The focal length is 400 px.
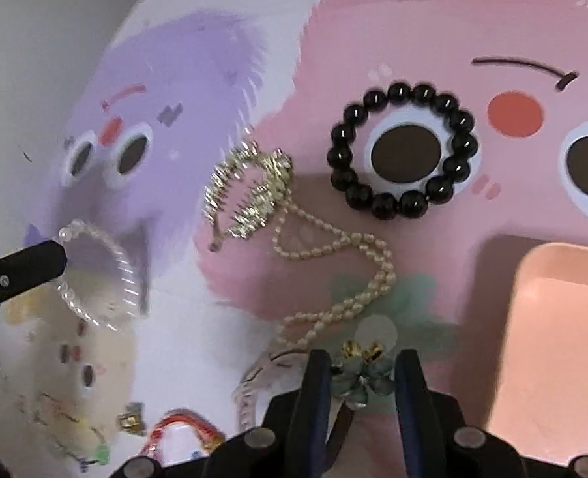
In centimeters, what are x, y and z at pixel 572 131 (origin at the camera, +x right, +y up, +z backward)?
(14.2, 5.9, -16.5)

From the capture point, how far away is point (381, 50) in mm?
245

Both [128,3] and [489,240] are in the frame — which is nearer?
[489,240]

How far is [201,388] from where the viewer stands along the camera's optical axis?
0.217m

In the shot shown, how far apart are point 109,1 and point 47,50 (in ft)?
0.828

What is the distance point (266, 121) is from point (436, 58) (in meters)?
0.120

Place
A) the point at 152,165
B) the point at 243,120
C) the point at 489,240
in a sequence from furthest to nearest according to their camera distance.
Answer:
the point at 152,165 → the point at 243,120 → the point at 489,240

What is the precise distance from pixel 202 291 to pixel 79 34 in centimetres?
98.0

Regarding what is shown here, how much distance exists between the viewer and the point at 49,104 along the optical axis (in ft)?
2.639

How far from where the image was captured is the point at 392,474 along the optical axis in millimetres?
153

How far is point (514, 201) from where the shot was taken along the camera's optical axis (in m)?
0.170

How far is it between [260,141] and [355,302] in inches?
5.16

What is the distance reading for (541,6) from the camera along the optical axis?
200 mm

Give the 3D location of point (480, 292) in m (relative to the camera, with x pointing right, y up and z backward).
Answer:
(0.083, -0.024, -0.164)

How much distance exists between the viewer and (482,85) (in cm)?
20.0

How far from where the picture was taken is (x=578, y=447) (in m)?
0.116

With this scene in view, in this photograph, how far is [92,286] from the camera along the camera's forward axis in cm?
30.3

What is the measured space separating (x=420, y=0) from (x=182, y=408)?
0.320m

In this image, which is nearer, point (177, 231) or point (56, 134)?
point (177, 231)

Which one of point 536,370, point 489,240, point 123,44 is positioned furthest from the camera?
point 123,44

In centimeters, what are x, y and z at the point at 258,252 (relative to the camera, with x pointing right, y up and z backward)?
(-2.1, -0.7, -23.0)

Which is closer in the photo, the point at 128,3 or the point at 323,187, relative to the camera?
the point at 323,187

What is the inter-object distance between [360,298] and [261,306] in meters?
0.057
